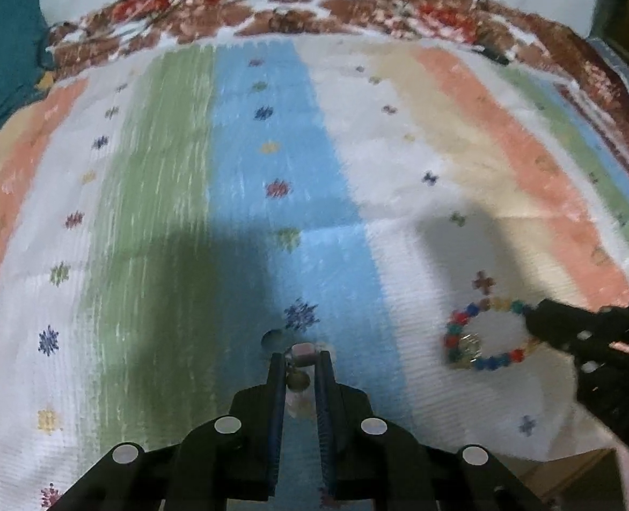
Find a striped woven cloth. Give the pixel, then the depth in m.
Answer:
(165, 209), 0.251 m

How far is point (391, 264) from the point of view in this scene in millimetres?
234

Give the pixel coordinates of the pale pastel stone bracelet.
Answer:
(303, 348)

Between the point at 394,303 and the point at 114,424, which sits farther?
the point at 394,303

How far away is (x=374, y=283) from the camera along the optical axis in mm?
226

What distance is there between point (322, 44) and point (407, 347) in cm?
47.1

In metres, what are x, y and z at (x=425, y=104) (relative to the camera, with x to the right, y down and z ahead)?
(0.139, -0.191, 0.367)

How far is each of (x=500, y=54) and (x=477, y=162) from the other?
46.5 centimetres

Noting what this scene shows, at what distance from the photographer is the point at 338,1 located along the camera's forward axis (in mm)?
540

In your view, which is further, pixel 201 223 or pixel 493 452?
pixel 201 223

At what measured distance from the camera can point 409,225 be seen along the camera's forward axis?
25.5 centimetres

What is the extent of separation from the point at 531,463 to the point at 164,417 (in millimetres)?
248

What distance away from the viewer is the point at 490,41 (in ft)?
1.81

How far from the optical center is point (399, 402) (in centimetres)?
18.4

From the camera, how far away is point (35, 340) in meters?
0.17

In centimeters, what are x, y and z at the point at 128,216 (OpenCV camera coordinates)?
(-15.5, -3.5, 24.4)

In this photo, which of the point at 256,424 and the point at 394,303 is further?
the point at 394,303

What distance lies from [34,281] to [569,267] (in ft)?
1.59

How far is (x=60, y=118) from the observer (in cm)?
32.8
